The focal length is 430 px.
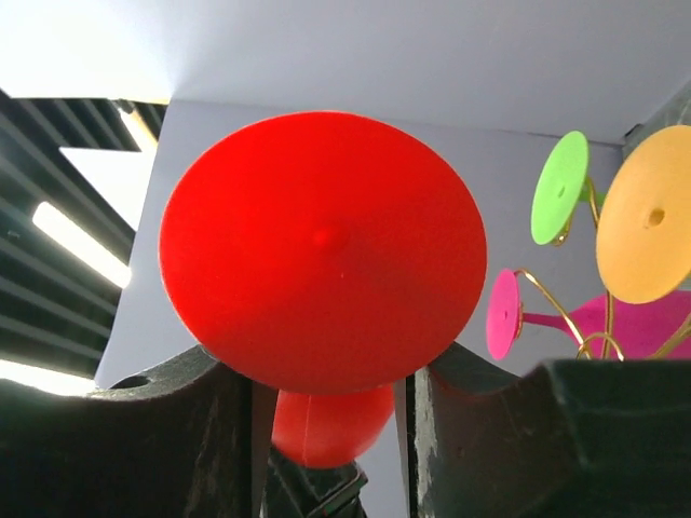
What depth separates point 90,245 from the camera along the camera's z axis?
8.178 feet

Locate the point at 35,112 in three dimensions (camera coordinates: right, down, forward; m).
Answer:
(-1.513, -0.680, 1.993)

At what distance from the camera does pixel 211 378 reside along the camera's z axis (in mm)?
79

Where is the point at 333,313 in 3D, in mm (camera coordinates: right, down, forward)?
(-4, 11, 81)

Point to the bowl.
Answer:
(329, 424)

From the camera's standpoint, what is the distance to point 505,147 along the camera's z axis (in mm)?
820

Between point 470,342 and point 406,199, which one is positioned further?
point 470,342

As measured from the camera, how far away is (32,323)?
2182mm

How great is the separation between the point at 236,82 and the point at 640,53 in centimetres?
65.7

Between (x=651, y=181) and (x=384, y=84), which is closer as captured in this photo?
(x=651, y=181)

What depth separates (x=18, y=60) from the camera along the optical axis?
76.8 cm

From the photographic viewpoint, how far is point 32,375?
7.273 feet

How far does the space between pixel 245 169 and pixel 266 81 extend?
75.0 cm

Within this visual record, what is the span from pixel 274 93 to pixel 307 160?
0.771 metres

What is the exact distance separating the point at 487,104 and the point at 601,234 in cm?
62.3

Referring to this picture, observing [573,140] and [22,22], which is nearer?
[573,140]

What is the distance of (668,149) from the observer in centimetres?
17.2

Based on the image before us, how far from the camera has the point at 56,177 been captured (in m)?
2.184
